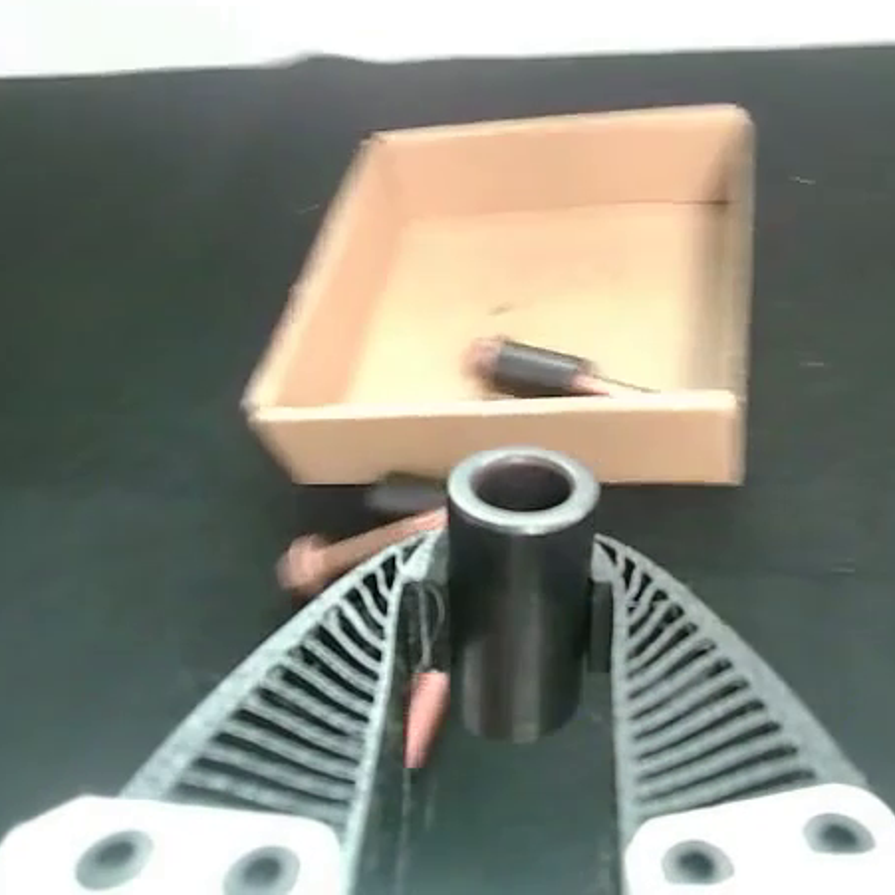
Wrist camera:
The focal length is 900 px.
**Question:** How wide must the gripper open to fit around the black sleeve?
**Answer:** 1.9 centimetres.

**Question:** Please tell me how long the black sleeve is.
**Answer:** 4.1 centimetres.

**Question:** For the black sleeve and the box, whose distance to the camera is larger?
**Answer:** The box.

